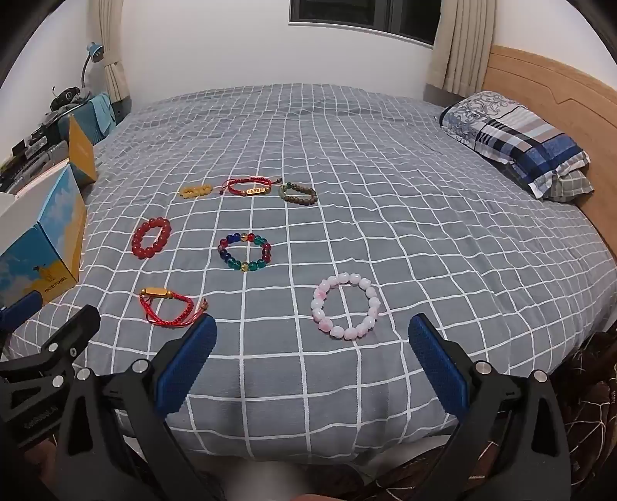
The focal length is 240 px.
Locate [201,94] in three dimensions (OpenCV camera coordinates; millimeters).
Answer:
(-584, -802, 915)

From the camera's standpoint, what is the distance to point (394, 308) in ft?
0.746

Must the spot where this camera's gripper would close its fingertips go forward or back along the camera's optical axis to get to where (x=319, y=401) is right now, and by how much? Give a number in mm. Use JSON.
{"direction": "forward", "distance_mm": 32}

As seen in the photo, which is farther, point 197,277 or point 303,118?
point 303,118

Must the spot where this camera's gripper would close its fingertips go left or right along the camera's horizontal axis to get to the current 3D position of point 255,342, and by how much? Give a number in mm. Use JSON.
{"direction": "left", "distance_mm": 52}

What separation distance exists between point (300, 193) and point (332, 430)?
0.327m

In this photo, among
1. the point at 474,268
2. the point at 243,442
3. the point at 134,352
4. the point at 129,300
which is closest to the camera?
the point at 243,442

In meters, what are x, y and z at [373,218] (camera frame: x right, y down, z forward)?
(0.084, -0.048, 0.337)

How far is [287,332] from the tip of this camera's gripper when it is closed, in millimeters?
79

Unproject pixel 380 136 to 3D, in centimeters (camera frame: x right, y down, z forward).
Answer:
(20.6, -36.2, 66.9)

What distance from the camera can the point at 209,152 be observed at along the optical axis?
0.508 meters

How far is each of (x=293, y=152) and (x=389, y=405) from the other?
0.504 metres

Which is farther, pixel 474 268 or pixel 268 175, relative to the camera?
pixel 268 175

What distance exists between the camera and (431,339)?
0.277 feet

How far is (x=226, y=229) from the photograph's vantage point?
0.993 ft

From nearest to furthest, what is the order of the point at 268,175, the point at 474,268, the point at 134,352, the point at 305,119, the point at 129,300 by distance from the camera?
1. the point at 134,352
2. the point at 129,300
3. the point at 474,268
4. the point at 268,175
5. the point at 305,119

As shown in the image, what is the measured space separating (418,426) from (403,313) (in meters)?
0.115

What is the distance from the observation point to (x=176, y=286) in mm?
231

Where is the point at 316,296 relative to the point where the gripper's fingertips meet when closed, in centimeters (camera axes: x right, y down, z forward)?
(0.0, 0.7, 9.4)

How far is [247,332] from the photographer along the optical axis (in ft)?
0.635

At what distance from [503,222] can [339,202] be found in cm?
32.6

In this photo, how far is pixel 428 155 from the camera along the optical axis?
574 millimetres

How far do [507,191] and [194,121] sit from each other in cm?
108.5

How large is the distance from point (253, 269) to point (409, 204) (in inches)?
10.65

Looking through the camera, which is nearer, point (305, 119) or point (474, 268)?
point (474, 268)

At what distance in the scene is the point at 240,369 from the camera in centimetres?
16.9

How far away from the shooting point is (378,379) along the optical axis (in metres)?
0.175
